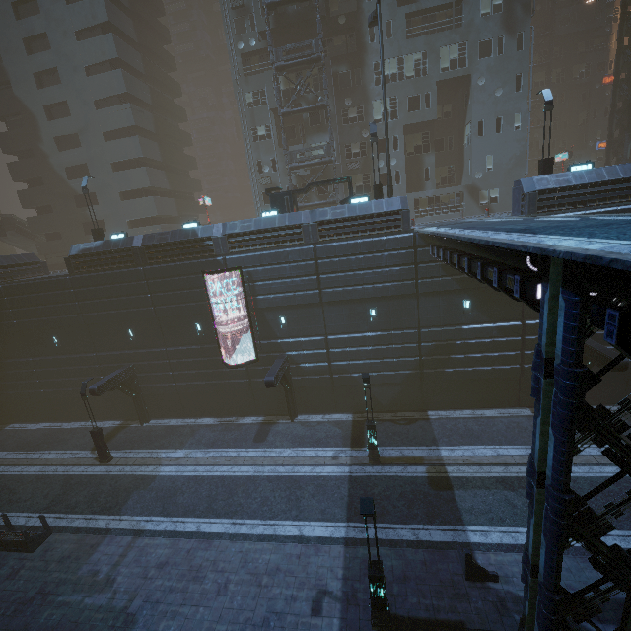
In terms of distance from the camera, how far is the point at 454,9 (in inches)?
1040

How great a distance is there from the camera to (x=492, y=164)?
95.8ft

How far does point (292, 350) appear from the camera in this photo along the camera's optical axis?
21.7 meters

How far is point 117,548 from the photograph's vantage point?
47.8ft

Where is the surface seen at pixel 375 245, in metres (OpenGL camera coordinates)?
(3.57, 4.22, -18.91)

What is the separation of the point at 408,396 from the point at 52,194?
4389 cm

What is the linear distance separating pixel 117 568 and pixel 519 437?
21.1 metres

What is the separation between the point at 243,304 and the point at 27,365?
19.5 meters

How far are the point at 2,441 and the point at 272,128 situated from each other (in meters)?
35.4

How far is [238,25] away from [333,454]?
37.4 m

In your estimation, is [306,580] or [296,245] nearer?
[306,580]

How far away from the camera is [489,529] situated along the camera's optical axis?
13133 mm

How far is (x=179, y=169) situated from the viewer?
4256 centimetres

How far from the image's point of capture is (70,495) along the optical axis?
60.0 feet

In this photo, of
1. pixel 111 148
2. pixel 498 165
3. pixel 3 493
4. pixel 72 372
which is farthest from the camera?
pixel 111 148

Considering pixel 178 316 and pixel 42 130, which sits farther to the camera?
pixel 42 130

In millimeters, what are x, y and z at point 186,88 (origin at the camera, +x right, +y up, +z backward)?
(-24813, 43827, -60844)

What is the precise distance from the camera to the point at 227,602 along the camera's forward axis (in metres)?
11.8

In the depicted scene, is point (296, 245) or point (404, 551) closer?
point (404, 551)

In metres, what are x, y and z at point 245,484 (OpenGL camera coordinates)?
(-3.81, -9.28, -17.31)

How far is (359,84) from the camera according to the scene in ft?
95.1

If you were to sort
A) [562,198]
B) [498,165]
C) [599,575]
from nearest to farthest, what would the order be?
[599,575]
[562,198]
[498,165]

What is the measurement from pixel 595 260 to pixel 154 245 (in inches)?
909
